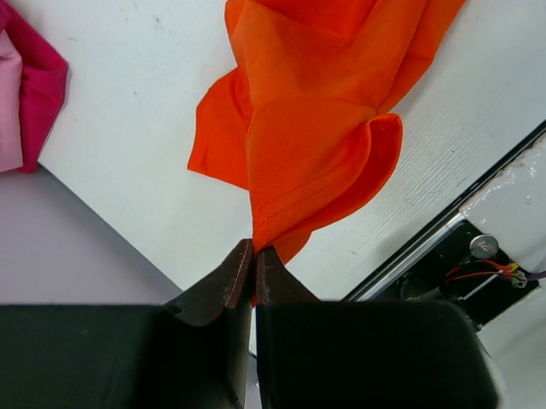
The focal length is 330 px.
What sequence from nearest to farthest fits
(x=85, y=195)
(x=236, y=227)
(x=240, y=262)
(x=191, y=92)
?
(x=240, y=262)
(x=191, y=92)
(x=236, y=227)
(x=85, y=195)

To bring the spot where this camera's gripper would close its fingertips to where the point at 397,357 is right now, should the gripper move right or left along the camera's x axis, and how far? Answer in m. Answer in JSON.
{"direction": "right", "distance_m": 0.017}

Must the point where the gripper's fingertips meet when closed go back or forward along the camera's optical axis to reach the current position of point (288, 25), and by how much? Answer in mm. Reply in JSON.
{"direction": "forward", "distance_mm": 171}

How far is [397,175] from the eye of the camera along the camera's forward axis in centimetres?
38.7

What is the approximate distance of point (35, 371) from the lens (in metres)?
0.03

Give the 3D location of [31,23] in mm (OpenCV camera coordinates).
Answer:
(-330, -258, 457)

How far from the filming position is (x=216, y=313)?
0.238ft

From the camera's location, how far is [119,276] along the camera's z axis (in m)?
0.49

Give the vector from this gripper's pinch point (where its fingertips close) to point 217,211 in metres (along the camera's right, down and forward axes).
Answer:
(-0.065, -0.014, 0.311)

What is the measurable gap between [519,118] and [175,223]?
1.431 feet

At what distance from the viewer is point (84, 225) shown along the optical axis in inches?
20.52

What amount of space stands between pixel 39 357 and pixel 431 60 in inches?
15.75

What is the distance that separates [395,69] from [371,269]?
0.24m

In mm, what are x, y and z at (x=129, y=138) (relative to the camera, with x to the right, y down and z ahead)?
(-197, -100, 466)

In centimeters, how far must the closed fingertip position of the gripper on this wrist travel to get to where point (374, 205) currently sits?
28.7

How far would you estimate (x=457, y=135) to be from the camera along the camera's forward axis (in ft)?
1.18

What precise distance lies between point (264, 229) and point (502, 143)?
0.34 metres

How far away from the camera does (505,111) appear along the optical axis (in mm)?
343

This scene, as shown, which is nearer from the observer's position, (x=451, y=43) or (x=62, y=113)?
(x=451, y=43)

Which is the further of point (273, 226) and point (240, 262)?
point (273, 226)

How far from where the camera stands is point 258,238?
0.14 metres

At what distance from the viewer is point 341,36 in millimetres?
339

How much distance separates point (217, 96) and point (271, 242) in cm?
32.1

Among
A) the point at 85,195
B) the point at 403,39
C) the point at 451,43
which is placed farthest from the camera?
the point at 85,195

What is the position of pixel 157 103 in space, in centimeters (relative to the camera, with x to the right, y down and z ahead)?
(-14.9, -14.1, 44.1)

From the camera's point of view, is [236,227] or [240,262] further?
[236,227]

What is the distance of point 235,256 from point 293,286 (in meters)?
0.04
